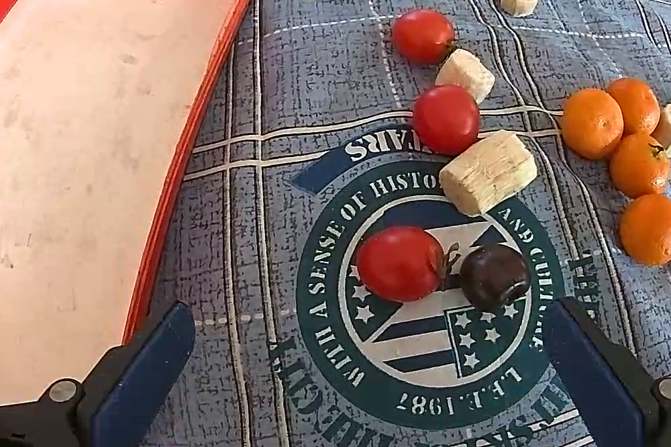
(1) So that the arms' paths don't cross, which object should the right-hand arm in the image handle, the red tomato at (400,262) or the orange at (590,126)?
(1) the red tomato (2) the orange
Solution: (2)
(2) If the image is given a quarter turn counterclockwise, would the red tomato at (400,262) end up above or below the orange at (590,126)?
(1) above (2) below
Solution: (2)
